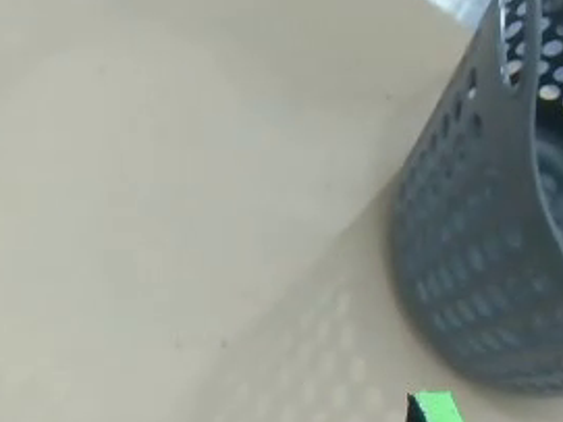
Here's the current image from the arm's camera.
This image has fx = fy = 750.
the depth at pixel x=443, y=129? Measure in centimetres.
It's roughly 37.0 centimetres from the lens.
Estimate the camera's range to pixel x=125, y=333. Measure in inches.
I'd estimate 16.6 inches.
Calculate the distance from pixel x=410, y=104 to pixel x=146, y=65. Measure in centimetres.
Roughly 18.2 centimetres in a straight line.
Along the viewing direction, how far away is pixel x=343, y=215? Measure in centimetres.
Approximately 47.7 centimetres.
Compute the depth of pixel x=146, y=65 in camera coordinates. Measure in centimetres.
Close to 48.1 centimetres.
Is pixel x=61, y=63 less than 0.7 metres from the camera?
yes
